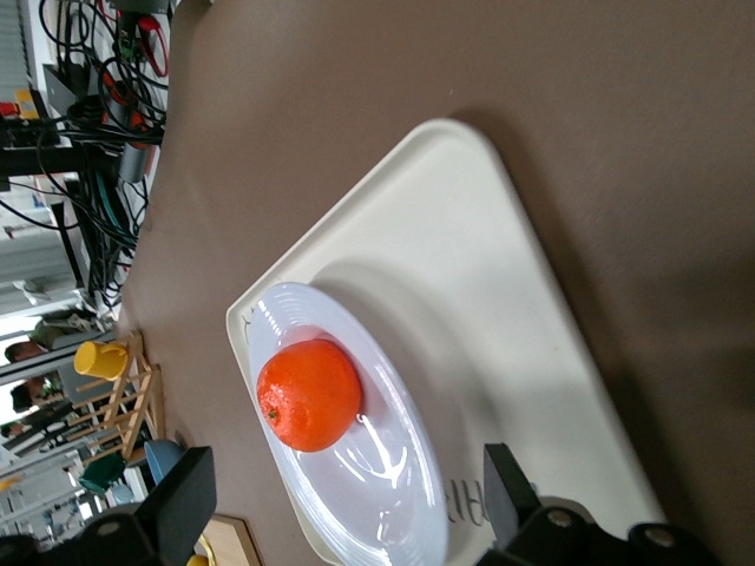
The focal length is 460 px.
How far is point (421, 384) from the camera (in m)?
0.274
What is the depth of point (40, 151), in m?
0.722
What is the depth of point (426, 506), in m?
0.288
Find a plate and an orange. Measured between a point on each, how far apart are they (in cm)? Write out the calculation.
Plate: at (368, 492), depth ≈ 35.9 cm
Orange: at (308, 383), depth ≈ 29.1 cm
Offset across the image ≈ 10.7 cm
Depth offset = 35.9 − 29.1 = 6.8 cm
Total distance = √(offset across the image² + depth offset²) = √(10.7² + 6.8²) = 12.7 cm
